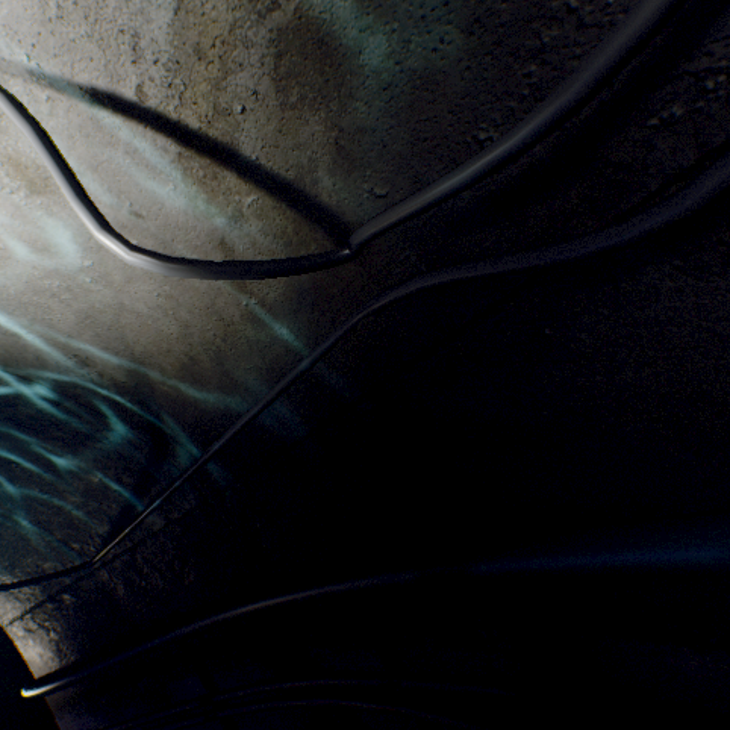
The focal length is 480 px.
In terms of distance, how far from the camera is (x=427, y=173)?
3.32 ft

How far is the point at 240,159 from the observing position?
46.8 inches

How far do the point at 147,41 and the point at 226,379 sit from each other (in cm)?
126

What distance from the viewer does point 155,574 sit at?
3.22 m

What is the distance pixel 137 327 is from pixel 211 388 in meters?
0.40

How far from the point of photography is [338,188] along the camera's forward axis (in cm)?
114

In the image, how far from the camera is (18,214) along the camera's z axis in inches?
60.7

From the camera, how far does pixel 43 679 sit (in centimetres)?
417

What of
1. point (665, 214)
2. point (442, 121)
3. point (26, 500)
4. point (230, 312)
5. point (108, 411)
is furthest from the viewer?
point (26, 500)

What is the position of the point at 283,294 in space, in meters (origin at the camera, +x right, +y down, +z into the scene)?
(-0.26, -0.23, 1.53)

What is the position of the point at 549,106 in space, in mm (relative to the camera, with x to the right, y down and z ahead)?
(252, -358, 671)

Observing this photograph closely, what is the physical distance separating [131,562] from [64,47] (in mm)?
3193

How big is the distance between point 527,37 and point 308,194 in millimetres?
595

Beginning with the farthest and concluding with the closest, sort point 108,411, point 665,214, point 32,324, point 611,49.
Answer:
1. point 108,411
2. point 32,324
3. point 665,214
4. point 611,49

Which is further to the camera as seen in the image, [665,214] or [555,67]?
[555,67]

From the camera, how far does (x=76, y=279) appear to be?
1784 mm

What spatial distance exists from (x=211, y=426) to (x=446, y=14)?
195 centimetres

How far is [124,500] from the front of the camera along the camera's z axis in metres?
3.04

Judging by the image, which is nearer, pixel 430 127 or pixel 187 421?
pixel 430 127

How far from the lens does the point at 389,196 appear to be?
3.58 feet

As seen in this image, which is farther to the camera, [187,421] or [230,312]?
[187,421]

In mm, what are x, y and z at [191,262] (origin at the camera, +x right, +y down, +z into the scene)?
(-400, -235, 1077)

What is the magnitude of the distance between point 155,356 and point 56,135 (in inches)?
39.5
